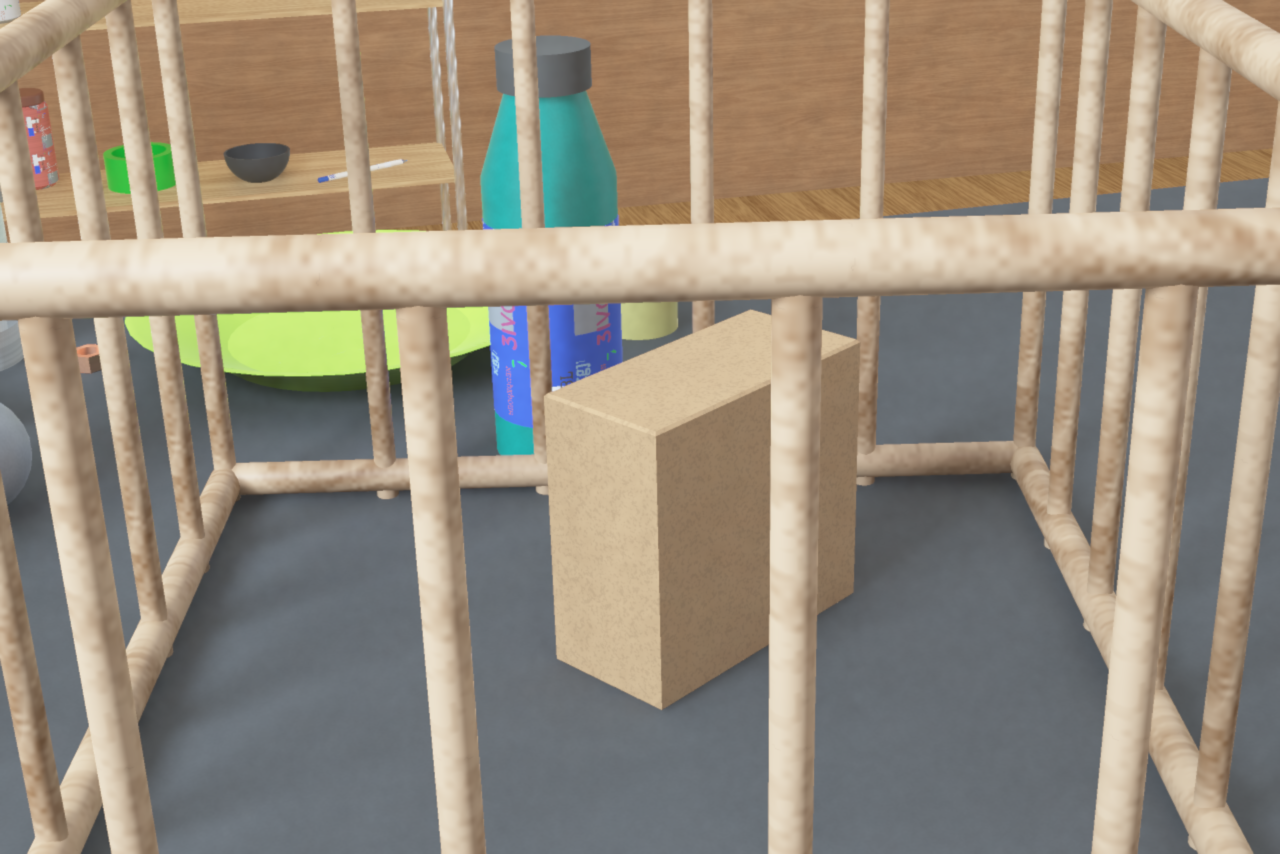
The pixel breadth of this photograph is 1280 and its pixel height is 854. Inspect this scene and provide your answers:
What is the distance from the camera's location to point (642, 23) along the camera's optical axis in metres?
3.924

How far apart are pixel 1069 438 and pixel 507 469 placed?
0.175 metres

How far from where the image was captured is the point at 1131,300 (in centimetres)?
44.5

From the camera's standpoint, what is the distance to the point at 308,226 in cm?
393.0

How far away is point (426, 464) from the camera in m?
0.248

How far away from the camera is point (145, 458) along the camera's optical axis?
1.983 feet

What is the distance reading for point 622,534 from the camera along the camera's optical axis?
1.448 ft

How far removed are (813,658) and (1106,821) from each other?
0.055 metres

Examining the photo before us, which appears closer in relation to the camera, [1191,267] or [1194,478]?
[1191,267]

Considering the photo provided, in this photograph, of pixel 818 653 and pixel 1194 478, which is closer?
pixel 818 653

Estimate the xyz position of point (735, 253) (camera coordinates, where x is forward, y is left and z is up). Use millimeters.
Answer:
(235, -13, 23)

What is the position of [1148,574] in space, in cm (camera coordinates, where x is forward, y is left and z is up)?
(25.7, -7.4, -2.1)

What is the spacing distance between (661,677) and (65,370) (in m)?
0.234

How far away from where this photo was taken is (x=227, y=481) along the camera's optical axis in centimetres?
55.9

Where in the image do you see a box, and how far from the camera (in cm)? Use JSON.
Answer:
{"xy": [685, 506], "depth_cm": 43.7}

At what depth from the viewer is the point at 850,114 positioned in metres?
4.119

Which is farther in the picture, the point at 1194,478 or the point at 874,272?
the point at 1194,478

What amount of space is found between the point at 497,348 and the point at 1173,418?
35.6 centimetres
